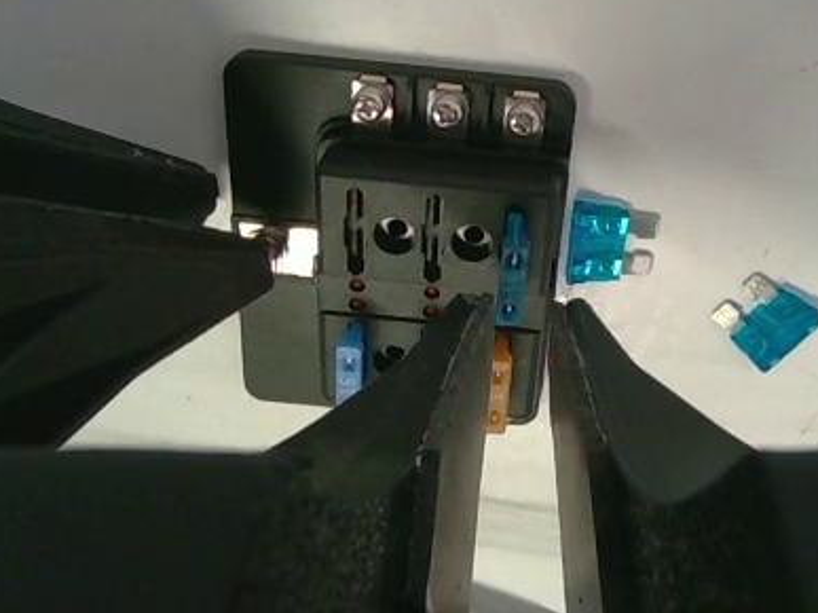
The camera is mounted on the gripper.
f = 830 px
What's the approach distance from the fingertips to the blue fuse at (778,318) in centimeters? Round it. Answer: 2 centimetres
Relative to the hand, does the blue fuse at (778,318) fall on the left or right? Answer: right
